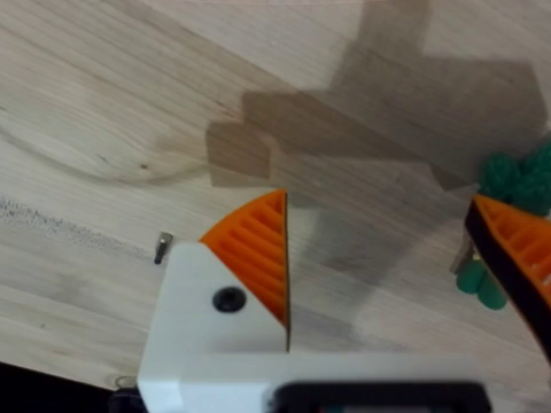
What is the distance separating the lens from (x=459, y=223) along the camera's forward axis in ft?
0.716

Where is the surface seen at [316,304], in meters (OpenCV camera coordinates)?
(0.027, 0.065, 0.276)

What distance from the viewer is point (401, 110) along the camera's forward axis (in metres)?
0.176

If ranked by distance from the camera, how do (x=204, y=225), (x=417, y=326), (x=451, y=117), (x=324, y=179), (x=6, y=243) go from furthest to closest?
(x=417, y=326) > (x=6, y=243) > (x=204, y=225) > (x=324, y=179) > (x=451, y=117)

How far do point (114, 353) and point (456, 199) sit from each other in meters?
0.287

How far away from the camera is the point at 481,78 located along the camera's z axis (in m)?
0.165

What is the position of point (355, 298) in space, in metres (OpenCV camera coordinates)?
(0.052, 0.060, 0.269)

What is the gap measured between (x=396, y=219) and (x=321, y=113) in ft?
0.248

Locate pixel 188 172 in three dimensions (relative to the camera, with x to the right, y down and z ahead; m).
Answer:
(-0.042, -0.017, 0.205)

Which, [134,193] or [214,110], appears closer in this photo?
[214,110]

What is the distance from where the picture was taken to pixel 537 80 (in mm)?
164

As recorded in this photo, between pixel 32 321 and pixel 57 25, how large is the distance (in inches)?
9.41

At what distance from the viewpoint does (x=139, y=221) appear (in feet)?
0.758

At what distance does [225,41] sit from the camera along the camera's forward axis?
0.527 feet

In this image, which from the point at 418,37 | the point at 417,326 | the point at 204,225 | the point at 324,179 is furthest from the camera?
the point at 417,326

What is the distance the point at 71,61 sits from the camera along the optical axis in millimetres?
170

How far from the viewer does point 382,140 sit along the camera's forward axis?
0.186 m

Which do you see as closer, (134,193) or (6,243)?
(134,193)

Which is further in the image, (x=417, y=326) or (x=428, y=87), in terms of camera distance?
(x=417, y=326)

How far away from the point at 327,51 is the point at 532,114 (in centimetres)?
9.0

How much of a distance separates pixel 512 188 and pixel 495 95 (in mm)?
48

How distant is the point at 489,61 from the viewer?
16.0 cm

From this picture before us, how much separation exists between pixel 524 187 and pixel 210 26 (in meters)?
0.155
